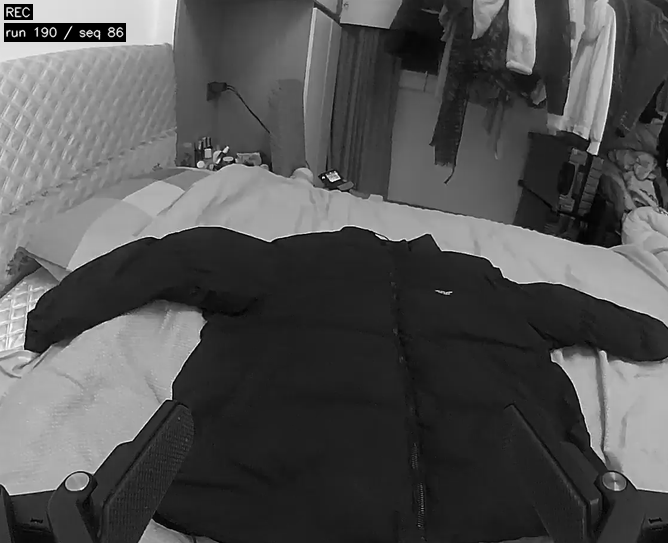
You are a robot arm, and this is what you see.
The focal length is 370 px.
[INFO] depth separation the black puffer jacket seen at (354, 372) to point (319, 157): 171 cm
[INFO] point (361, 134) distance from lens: 231 cm
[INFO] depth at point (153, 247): 60 cm
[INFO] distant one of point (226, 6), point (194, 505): point (226, 6)
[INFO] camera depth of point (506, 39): 116 cm
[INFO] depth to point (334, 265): 73 cm
